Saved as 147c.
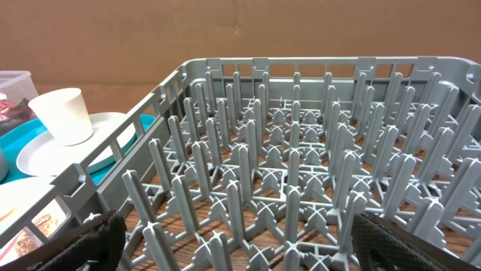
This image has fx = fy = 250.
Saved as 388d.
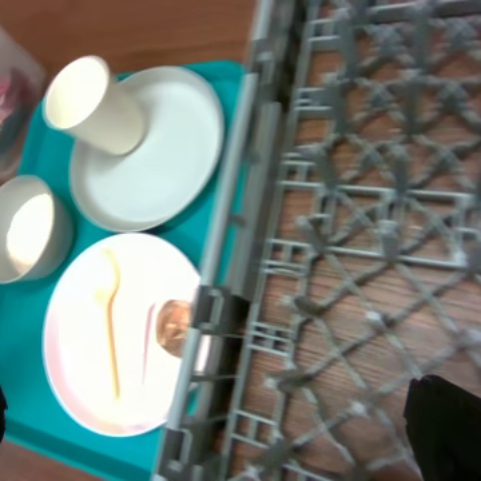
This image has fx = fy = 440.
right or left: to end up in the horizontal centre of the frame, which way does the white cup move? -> right
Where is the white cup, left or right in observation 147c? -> left
